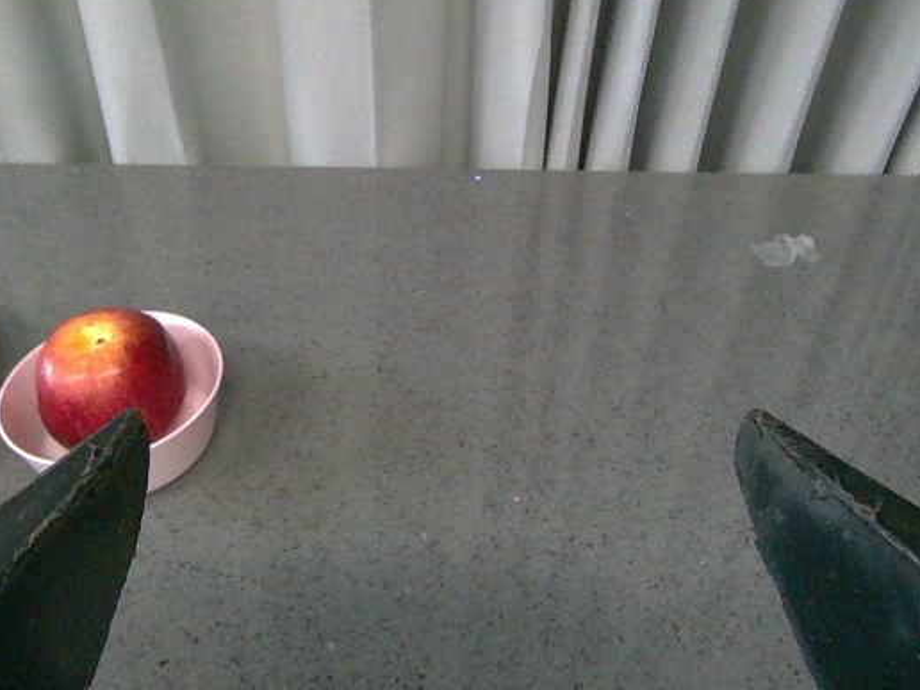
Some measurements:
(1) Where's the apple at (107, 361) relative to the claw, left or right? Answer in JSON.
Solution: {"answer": "left"}
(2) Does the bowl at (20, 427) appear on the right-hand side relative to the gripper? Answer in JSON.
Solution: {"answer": false}
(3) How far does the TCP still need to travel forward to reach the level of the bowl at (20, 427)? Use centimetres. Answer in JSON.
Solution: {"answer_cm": 19.8}
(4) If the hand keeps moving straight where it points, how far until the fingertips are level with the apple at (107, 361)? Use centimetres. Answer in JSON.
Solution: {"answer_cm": 20.7}
